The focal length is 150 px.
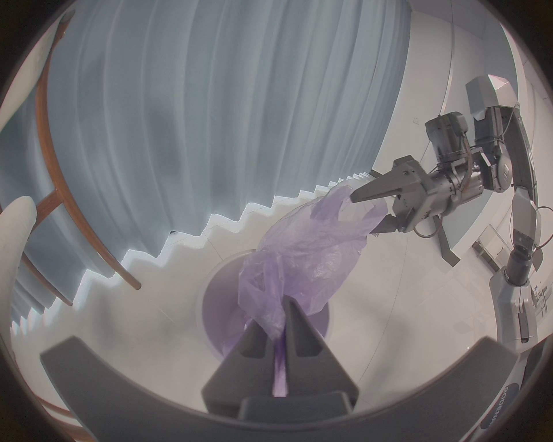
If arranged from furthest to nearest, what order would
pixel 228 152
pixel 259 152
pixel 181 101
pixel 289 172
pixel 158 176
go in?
pixel 289 172 > pixel 259 152 > pixel 228 152 > pixel 158 176 > pixel 181 101

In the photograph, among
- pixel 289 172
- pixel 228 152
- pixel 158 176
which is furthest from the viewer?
pixel 289 172

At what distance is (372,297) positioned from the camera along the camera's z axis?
485 mm

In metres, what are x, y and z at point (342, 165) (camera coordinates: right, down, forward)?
(0.551, -0.464, 1.137)

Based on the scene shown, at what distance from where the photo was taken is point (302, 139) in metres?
0.67

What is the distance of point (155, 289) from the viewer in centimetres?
38.0

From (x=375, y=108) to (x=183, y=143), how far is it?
4.845 ft

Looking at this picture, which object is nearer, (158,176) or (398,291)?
(158,176)

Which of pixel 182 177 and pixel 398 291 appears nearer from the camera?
pixel 182 177

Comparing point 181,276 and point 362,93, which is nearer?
point 181,276

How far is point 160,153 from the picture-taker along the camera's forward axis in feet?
1.11

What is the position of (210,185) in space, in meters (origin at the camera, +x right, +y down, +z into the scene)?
(-0.255, -0.140, 0.550)

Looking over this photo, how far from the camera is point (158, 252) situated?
0.44m

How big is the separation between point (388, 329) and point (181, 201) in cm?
84.5

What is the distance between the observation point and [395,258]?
68.1 cm

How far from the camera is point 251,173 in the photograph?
64.6cm

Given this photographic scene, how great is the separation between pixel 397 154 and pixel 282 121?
1.89 m

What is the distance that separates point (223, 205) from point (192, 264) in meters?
0.27

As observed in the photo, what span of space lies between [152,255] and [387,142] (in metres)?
2.45

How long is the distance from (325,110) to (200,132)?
63.6cm

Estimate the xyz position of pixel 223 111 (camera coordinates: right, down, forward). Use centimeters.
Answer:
(-16.8, -34.8, 39.5)

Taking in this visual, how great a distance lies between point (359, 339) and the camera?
35.4 cm

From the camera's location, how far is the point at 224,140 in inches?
17.87
